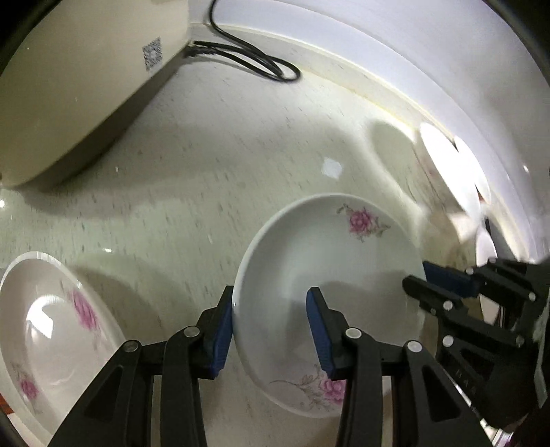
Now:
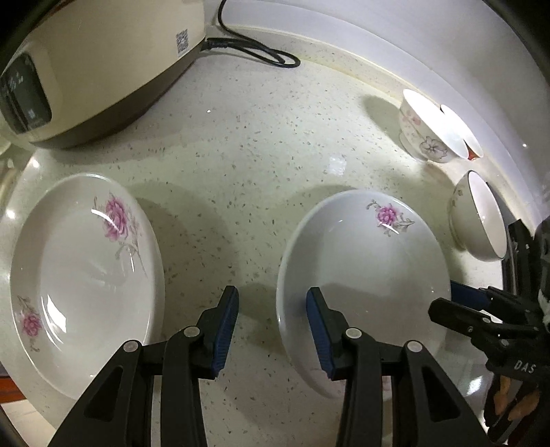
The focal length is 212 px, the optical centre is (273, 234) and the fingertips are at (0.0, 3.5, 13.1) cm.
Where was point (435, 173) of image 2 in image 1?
[440, 222]
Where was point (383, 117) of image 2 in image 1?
[392, 152]
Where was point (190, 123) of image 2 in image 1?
[162, 169]
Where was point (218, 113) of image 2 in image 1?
[196, 154]
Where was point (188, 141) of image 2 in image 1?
[158, 197]
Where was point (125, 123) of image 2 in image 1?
[91, 161]
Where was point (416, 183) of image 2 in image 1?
[419, 234]
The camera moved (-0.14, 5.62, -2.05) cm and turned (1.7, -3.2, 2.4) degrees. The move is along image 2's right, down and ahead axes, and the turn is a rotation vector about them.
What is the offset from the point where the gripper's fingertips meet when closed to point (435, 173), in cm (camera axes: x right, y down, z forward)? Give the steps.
Same point in image 1: (440, 222)
Lens distortion: too large to triangulate
Depth ≈ 19.3 cm
Right of the camera ≈ 19.6 cm
Down from the camera ≈ -7.3 cm
From the fingertips = (right, down, depth) - fingertips = (19.6, -7.3, 19.3) - (0.0, 3.5, 13.1) = (19.6, -10.8, 6.2) cm
Would closing now pinch that exact spot? no
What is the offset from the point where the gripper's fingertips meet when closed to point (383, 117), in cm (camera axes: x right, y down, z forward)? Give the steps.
Same point in image 1: (392, 152)
Lens distortion: too large to triangulate
Depth ≈ 20.7 cm
Right of the camera ≈ 13.7 cm
Down from the camera ≈ -14.6 cm
From the fingertips = (right, down, depth) - fingertips = (13.7, -14.6, 20.7) - (0.0, 3.5, 13.1) = (13.7, -18.1, 7.6) cm
Would closing now pinch that exact spot? no
